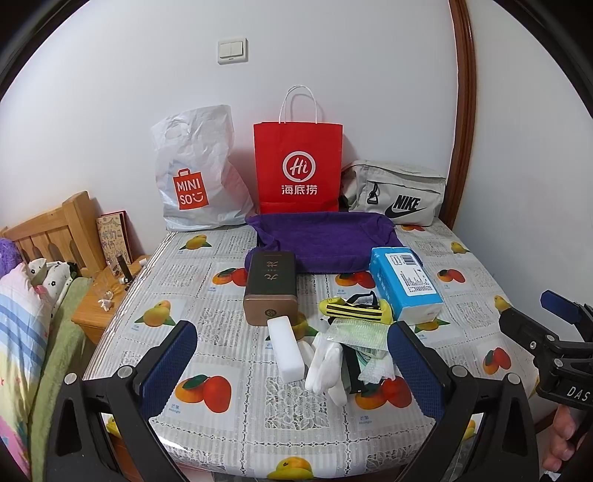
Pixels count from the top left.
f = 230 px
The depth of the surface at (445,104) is 0.539 meters.
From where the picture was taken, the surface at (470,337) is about 0.304 meters away.
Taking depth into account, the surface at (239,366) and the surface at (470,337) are 0.403 meters apart.
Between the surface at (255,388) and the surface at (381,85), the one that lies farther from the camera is the surface at (381,85).
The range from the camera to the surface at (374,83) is 0.524 meters.
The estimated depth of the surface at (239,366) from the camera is 0.288 meters.
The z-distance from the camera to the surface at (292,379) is 0.266 meters.
